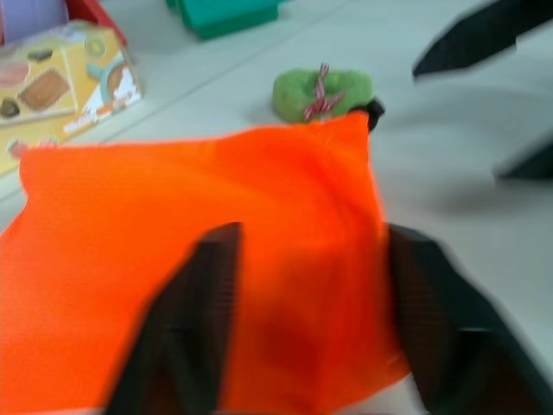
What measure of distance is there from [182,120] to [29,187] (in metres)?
0.128

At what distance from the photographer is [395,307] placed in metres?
0.080

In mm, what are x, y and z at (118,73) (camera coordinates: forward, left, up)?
(282, 131, 114)

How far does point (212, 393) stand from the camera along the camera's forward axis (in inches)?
2.72

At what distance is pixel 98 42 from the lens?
0.262 meters

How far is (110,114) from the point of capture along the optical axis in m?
0.289

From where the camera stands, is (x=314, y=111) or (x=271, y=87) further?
(x=271, y=87)

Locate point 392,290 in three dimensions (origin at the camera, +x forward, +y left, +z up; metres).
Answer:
(0.082, -0.028, -0.020)

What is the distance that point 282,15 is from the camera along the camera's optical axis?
414 millimetres

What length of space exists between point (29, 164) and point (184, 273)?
0.529 ft

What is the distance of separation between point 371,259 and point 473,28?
14.5 centimetres

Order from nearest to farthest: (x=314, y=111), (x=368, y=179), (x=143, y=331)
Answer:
(x=143, y=331) → (x=368, y=179) → (x=314, y=111)

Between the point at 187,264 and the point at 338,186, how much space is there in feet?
0.161

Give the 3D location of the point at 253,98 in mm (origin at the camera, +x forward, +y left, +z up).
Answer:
(283, 19, 92)

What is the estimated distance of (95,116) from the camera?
28.1 centimetres

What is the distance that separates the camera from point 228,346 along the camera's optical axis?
77 mm

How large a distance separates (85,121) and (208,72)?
12.2cm

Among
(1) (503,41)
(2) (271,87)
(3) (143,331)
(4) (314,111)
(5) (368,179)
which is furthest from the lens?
(2) (271,87)

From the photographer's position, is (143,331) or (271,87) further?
(271,87)

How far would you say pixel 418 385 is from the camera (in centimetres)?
7.1

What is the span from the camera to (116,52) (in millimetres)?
274

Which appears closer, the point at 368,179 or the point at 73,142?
the point at 368,179

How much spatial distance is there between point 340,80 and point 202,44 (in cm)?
19.8
